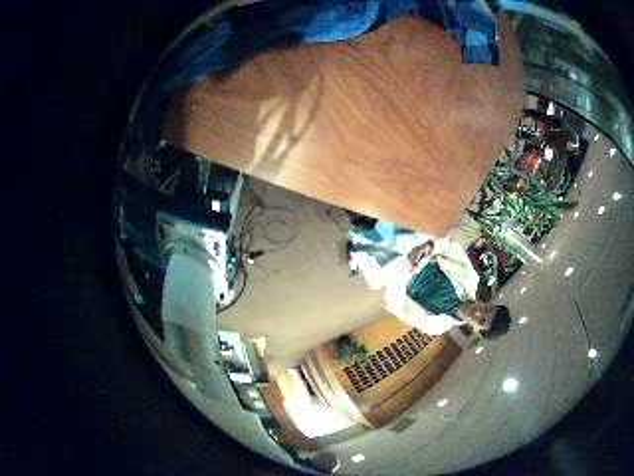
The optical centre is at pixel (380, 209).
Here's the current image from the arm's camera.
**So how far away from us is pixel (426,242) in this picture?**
62.1 cm

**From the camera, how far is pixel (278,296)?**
121.5 cm

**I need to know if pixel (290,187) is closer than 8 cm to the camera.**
no

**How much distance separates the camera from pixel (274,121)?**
8.5 cm

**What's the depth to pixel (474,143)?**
24.3 cm

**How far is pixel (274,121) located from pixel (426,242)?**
64.1 cm

